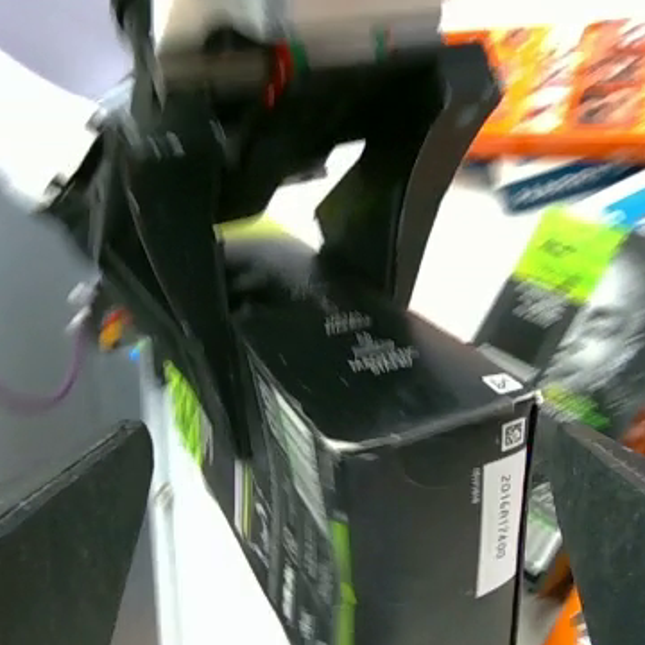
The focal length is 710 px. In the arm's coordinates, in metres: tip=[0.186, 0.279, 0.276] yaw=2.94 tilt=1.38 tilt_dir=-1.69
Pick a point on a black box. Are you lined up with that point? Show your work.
Black box: at (384, 481)
Where the gripper would land if lowered straight down: (338, 426)
Error right in the picture ≈ 0.006 m
Error up in the picture ≈ -0.010 m
Picture right, in the arm's axes = (cos(yaw), sin(yaw)) = (cos(2.94), sin(2.94)) = (-0.980, 0.200)
Picture up, in the arm's axes = (-sin(yaw), cos(yaw)) = (-0.200, -0.980)
Move = error right × picture right + error up × picture up = 0.006 × (-0.980, 0.200) + (-0.010) × (-0.200, -0.980) = (-0.004, 0.011) m
Target = tip + move = (0.186, 0.279) + (-0.004, 0.011) = (0.182, 0.290) m
Length of the move = √((-0.004)² + 0.011²) = 0.012 m
Lined up (within 0.02 m)? 0.012 < 0.02, so yes
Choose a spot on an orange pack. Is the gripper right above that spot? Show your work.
Orange pack: at (595, 95)
Where the gripper would land if lowered straight down: (338, 426)
Error right in the picture ≈ 0.077 m
Error up in the picture ≈ 0.284 m
Picture right, in the arm's axes = (cos(yaw), sin(yaw)) = (cos(2.94), sin(2.94)) = (-0.980, 0.200)
Picture up, in the arm's axes = (-sin(yaw), cos(yaw)) = (-0.200, -0.980)
Move = error right × picture right + error up × picture up = 0.077 × (-0.980, 0.200) + 0.284 × (-0.200, -0.980) = (-0.132, -0.263) m
Target = tip + move = (0.186, 0.279) + (-0.132, -0.263) = (0.054, 0.016) m
Length of the move = √((-0.132)² + (-0.263)²) = 0.294 m
Lined up (within 0.02 m)? 0.294 ≥ 0.02, so no
